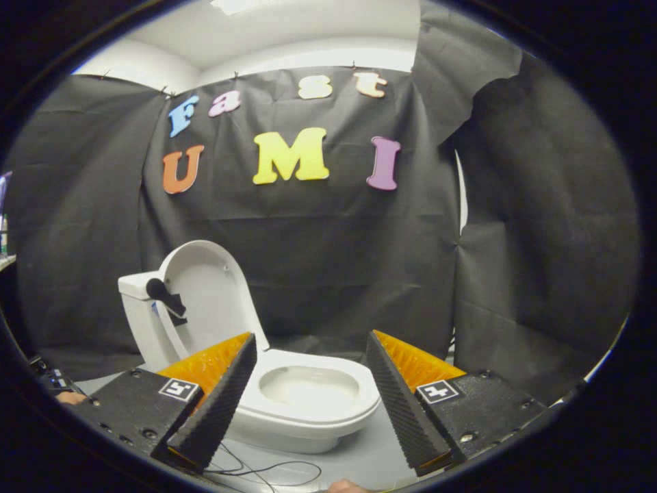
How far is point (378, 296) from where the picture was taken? 113.1 centimetres
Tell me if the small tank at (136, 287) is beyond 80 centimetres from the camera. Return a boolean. false
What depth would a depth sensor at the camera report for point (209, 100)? 100.0 centimetres
